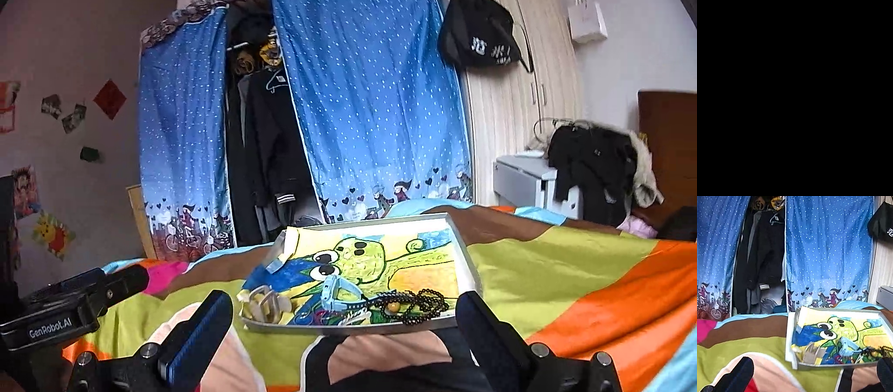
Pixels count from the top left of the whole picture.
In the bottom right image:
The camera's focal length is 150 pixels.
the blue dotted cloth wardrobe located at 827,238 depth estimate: 1022 millimetres
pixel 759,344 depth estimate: 395 millimetres
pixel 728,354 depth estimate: 365 millimetres
